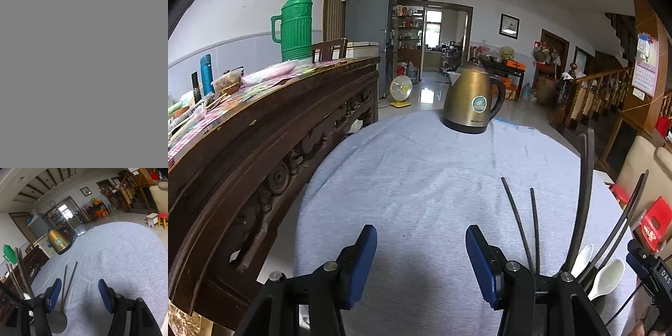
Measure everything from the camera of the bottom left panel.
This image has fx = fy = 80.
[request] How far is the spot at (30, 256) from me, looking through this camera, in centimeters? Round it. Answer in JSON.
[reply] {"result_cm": 69}
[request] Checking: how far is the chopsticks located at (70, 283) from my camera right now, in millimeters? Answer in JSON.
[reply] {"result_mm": 282}
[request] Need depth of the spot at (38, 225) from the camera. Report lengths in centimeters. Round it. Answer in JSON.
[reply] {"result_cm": 248}
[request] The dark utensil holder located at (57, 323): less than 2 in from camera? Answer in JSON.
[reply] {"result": false}
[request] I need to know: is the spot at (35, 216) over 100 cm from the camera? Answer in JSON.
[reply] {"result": true}
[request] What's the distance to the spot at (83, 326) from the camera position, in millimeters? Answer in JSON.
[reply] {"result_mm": 125}
